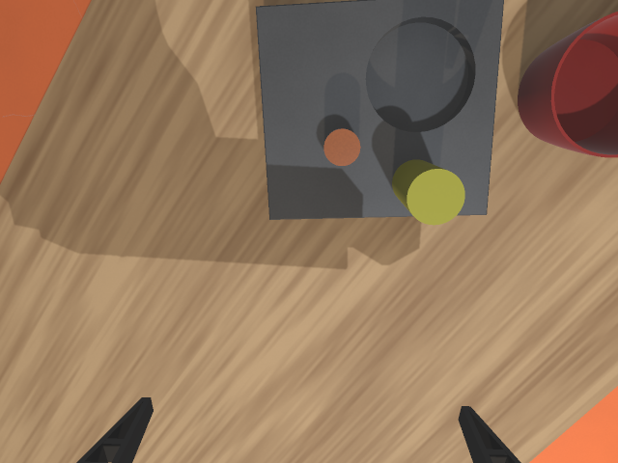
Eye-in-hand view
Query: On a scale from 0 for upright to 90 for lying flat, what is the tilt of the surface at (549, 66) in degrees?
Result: 4
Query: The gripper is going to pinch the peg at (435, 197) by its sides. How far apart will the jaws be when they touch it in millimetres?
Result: 18
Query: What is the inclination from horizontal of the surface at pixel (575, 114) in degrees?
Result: 0
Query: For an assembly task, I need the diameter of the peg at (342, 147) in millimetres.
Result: 14
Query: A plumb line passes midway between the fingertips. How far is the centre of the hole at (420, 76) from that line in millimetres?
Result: 112
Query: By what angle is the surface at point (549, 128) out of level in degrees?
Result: 86
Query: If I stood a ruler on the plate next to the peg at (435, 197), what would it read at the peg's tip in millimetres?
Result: 34
